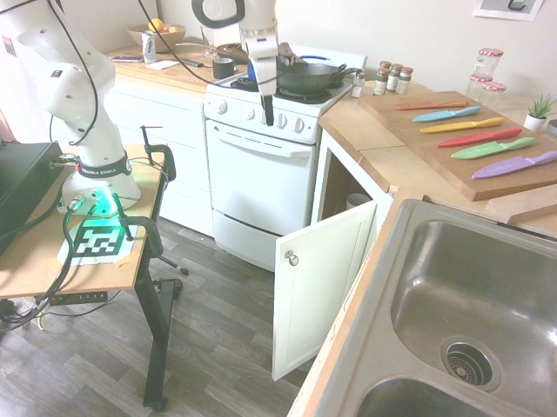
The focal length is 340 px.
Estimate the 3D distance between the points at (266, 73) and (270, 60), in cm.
2.7
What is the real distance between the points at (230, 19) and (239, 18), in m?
0.021
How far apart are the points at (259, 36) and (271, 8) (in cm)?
6.2
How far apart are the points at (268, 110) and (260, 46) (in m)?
0.159
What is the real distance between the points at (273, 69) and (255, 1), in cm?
13.6
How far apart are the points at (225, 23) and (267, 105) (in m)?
0.199
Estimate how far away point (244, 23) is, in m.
0.740
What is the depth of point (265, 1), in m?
0.710
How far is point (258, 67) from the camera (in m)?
0.741
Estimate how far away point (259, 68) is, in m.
0.742
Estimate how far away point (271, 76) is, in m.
0.752
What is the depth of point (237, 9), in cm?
70.1
